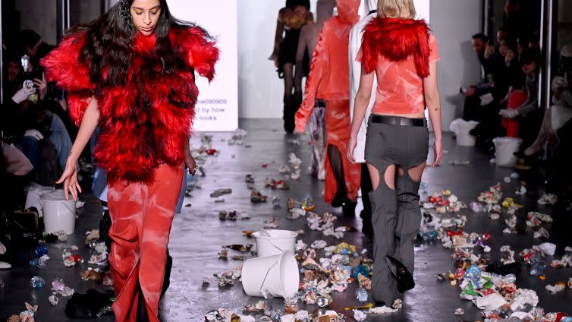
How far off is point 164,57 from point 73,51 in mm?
363

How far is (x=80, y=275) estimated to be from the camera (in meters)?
5.56

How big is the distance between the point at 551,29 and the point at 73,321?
7.90 meters

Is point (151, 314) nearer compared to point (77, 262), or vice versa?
point (151, 314)

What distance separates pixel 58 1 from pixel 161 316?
26.4 ft

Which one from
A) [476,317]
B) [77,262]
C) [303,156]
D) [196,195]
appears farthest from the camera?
[303,156]

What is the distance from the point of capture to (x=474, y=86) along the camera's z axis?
1375 cm

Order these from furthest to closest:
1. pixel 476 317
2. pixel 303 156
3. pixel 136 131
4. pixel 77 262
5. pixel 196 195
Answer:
pixel 303 156 > pixel 196 195 > pixel 77 262 > pixel 476 317 > pixel 136 131

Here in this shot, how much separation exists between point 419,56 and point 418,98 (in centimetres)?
21

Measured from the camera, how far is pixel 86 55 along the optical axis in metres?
3.83

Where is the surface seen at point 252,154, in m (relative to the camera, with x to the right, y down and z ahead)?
(-0.40, -0.08, 11.66)

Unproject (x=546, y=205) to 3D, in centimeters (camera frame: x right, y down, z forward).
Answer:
(215, 37, 793)

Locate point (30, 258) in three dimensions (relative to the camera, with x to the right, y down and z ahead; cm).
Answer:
(-157, 60, 603)

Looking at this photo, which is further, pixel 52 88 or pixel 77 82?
pixel 52 88

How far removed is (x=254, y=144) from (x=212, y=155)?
131cm

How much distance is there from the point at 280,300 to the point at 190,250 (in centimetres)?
143

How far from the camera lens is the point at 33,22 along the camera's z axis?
39.8 feet

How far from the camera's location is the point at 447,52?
50.9ft

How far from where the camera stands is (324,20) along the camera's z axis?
1041cm

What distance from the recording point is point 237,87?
16.6 metres

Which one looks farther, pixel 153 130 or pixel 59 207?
pixel 59 207

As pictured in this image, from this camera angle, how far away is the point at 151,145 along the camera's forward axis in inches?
150

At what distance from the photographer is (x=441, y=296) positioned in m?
5.05
